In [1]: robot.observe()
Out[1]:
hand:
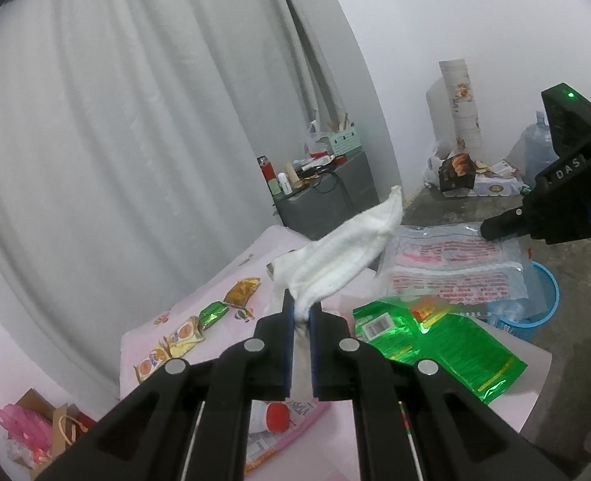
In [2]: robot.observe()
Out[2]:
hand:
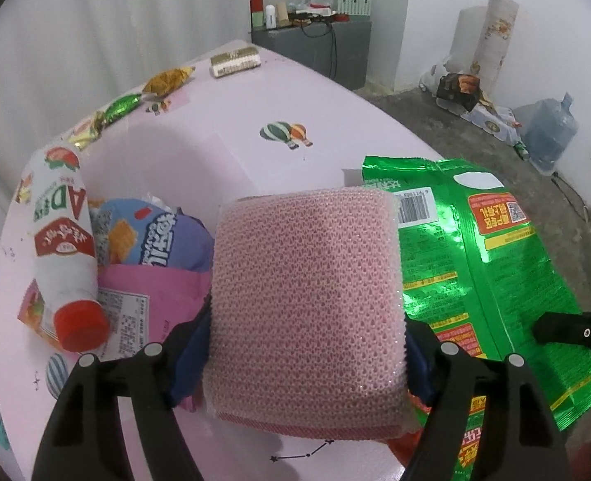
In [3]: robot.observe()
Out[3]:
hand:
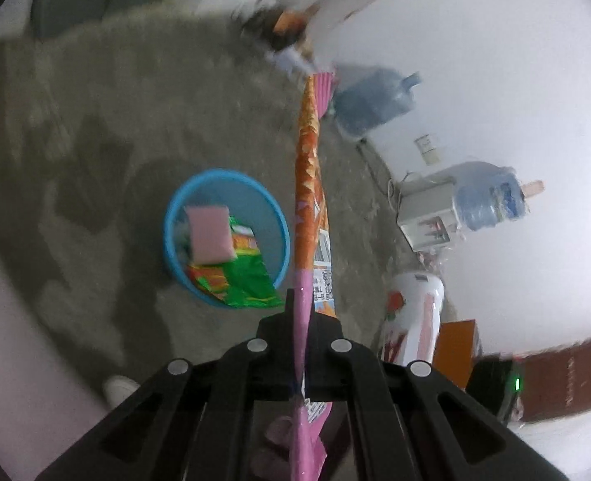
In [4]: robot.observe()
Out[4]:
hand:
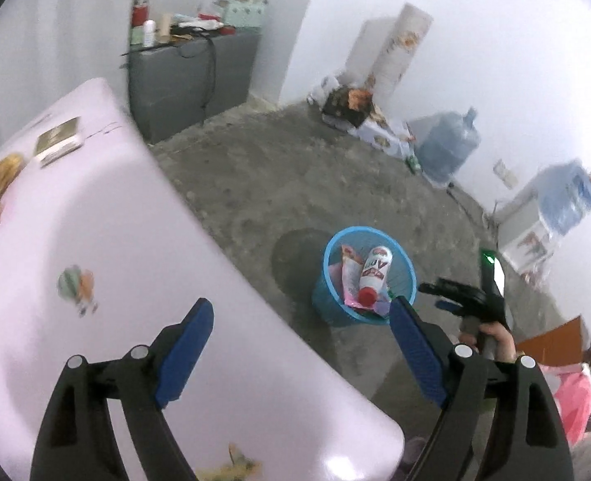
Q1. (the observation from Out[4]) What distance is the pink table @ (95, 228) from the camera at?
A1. 7.5 inches.

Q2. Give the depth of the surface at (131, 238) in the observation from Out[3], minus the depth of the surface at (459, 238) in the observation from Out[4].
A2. -22.7 inches.

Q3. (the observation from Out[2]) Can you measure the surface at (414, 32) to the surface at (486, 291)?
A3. 55.0 inches.

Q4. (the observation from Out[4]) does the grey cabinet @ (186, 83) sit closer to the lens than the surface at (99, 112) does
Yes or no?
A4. No.

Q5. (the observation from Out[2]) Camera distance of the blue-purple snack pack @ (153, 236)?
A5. 5.9 inches.

